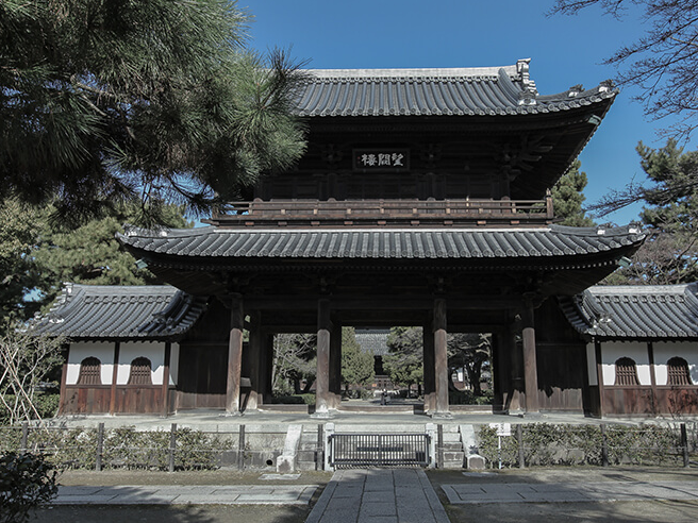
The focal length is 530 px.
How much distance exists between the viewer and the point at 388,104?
1482 cm

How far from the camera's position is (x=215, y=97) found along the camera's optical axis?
4.16 metres

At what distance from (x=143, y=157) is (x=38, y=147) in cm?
100

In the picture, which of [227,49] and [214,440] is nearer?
[227,49]

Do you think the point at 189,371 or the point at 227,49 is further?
the point at 189,371

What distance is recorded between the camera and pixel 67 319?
51.5ft

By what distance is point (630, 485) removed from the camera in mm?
8337

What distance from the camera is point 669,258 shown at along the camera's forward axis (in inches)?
957

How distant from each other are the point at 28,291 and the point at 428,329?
19812mm

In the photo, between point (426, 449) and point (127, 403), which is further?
point (127, 403)

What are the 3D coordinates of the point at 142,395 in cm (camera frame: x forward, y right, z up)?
(1457, -553, -360)

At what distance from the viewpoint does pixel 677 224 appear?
24.2 m

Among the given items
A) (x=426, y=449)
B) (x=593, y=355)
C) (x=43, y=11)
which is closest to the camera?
(x=43, y=11)

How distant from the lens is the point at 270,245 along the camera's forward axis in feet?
40.9

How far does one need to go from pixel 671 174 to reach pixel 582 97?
3.15 meters

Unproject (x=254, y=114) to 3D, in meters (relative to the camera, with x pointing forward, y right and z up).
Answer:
(4.18, -0.73, 1.15)

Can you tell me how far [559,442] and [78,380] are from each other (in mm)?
12456

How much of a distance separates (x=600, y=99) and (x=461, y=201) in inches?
154

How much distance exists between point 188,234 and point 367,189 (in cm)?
462

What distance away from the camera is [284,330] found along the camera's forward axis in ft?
48.5

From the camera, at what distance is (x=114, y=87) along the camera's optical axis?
3.83 meters

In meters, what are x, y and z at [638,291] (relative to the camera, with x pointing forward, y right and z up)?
(15.48, 8.54, -0.89)

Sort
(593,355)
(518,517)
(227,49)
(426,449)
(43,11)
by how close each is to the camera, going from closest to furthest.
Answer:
(43,11), (227,49), (518,517), (426,449), (593,355)
